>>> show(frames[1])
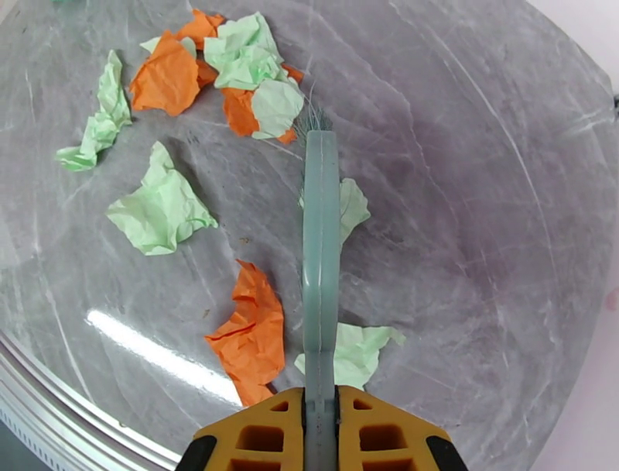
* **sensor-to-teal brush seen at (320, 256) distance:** 8.1 centimetres
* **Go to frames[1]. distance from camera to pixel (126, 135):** 24.8 centimetres
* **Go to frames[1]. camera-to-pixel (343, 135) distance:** 26.5 centimetres
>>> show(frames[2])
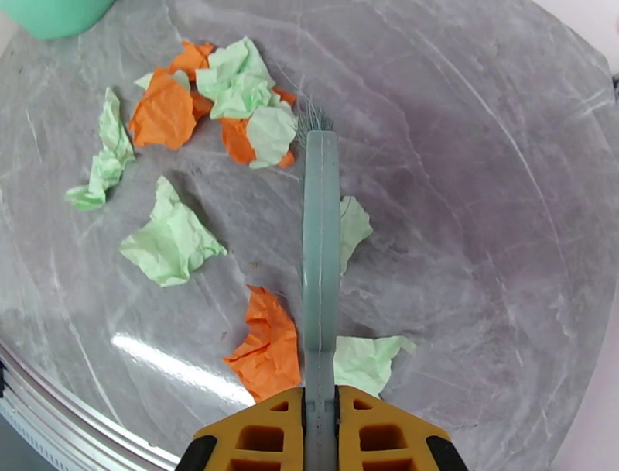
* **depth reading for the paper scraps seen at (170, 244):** 25.8 centimetres
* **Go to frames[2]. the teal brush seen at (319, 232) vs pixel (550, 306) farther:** Pixel (550, 306)
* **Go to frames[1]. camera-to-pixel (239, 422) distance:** 6.9 centimetres
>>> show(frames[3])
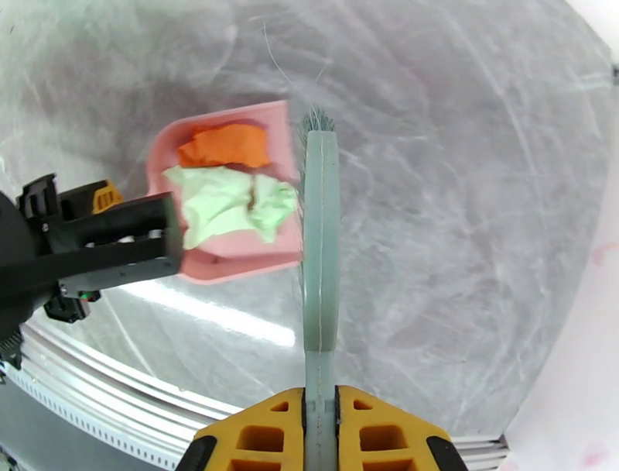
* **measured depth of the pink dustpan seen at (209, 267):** 28.3 centimetres
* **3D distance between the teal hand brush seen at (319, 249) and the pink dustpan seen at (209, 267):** 22.6 centimetres
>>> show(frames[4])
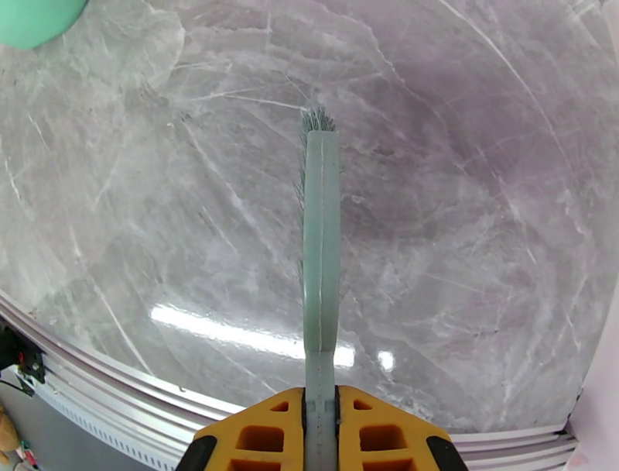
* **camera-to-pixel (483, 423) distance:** 27.5 centimetres
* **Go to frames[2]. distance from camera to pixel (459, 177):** 27.3 centimetres
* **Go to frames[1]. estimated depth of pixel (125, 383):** 23.3 centimetres
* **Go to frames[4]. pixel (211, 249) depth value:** 28.5 centimetres
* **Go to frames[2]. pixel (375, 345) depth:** 25.5 centimetres
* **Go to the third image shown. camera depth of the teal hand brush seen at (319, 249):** 8.1 centimetres
